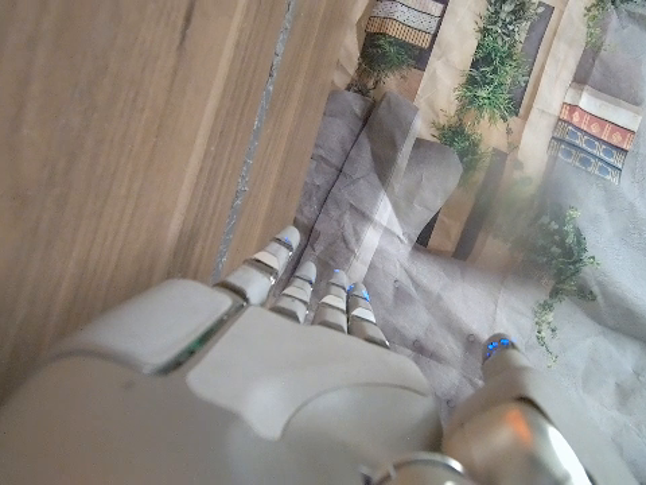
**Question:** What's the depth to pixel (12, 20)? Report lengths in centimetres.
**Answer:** 9.7

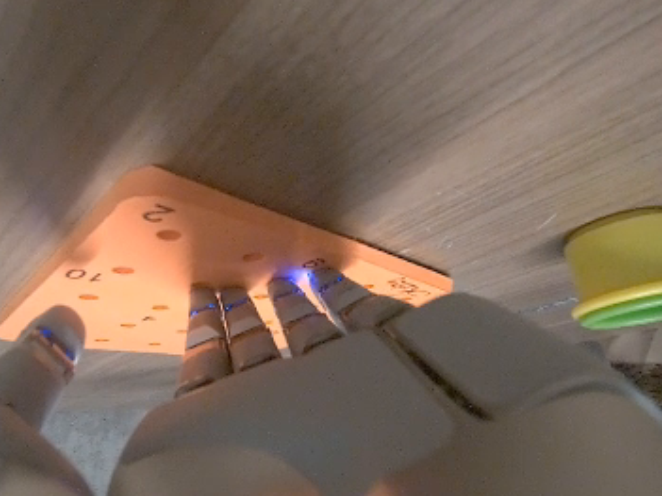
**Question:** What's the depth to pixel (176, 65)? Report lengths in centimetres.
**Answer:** 6.6

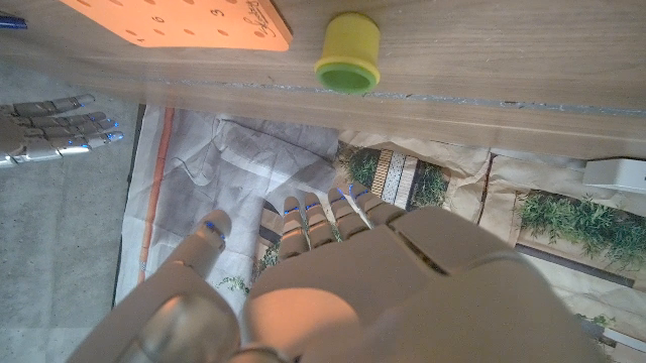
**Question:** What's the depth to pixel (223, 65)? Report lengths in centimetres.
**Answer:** 31.2

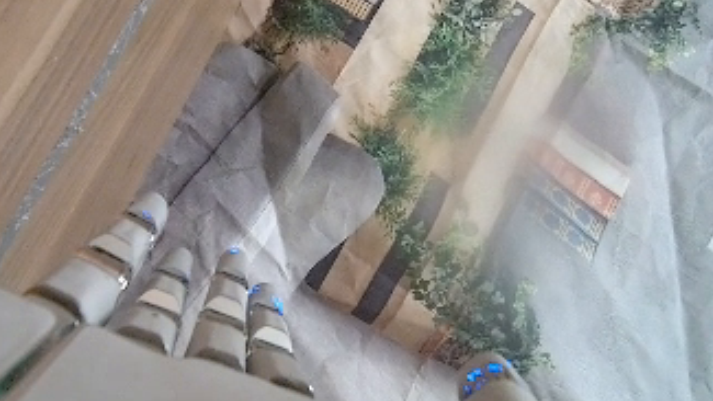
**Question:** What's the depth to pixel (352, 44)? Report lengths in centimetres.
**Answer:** 64.4

